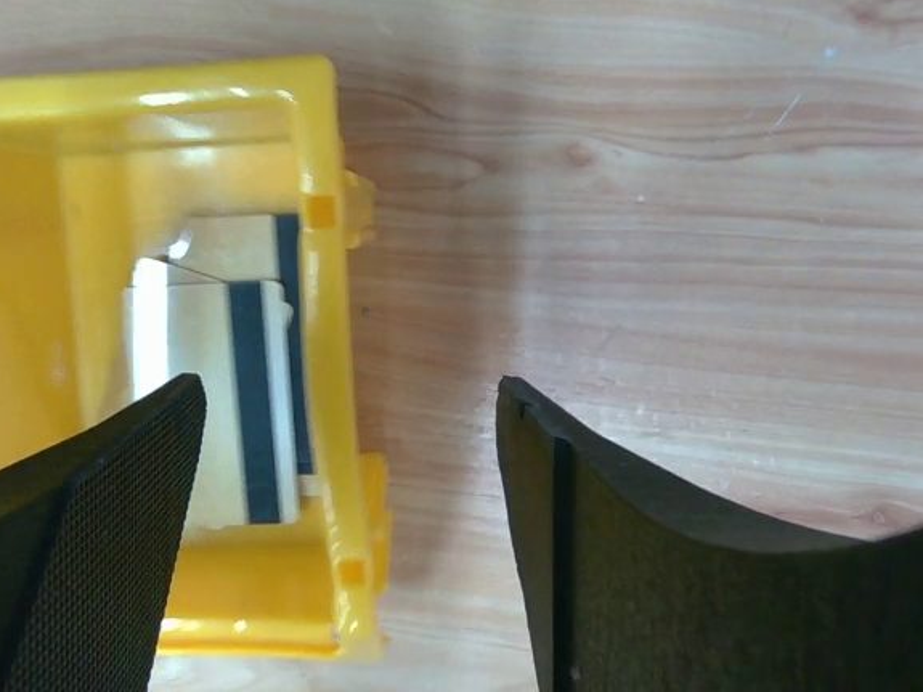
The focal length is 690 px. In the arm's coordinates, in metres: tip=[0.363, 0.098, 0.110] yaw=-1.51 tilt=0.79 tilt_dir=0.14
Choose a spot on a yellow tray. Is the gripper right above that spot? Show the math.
Yellow tray: at (334, 325)
Where the gripper would land: (357, 380)
Gap right in the picture ≈ -0.005 m
Gap up in the picture ≈ 0.013 m
Picture right, in the arm's axes = (cos(yaw), sin(yaw)) = (cos(-1.51), sin(-1.51)) = (0.061, -0.998)
Picture up, in the arm's axes = (-sin(yaw), cos(yaw)) = (0.998, 0.061)
Move = gap right * picture right + gap up * picture up = -0.005 * (0.061, -0.998) + 0.013 * (0.998, 0.061) = (0.013, 0.006) m
Goal = tip + move = (0.363, 0.098) + (0.013, 0.006) = (0.376, 0.104) m
Distance to move = sqrt(0.013^2 + 0.006^2) = 0.014 m
Lined up (within 0.02 m)? 0.014 < 0.02, so yes
